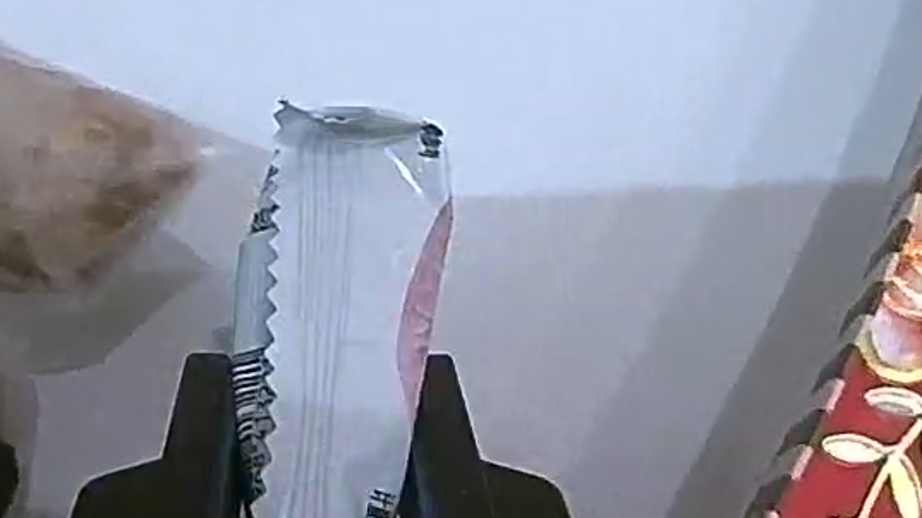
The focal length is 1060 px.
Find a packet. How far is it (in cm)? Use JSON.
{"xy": [347, 237], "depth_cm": 10.4}
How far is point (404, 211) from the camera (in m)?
0.106
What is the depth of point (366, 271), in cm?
10.4
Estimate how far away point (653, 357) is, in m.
0.170
